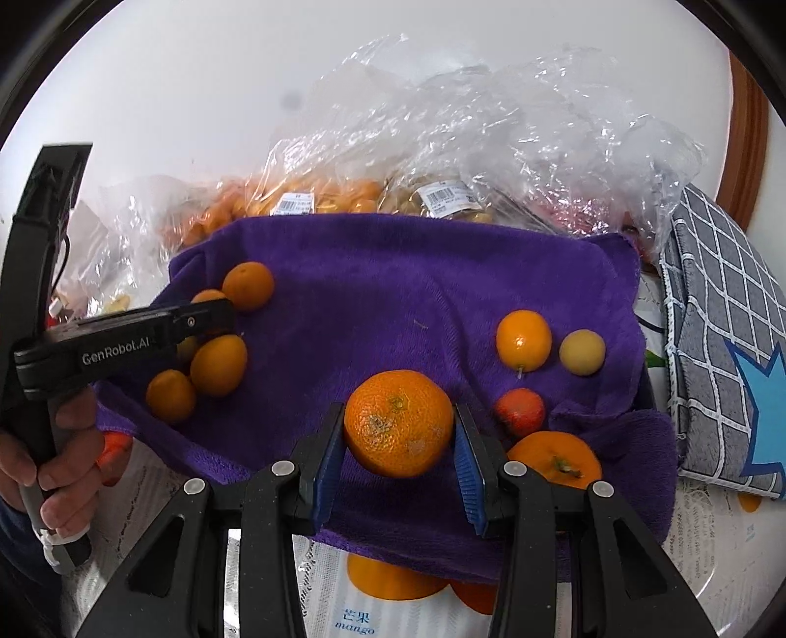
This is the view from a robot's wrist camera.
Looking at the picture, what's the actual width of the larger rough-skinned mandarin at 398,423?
The larger rough-skinned mandarin at 398,423: about 3.9cm.
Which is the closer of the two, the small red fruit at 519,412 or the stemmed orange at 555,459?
The stemmed orange is closer to the camera.
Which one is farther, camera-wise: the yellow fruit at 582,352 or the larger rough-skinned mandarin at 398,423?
The yellow fruit, it's more distant.
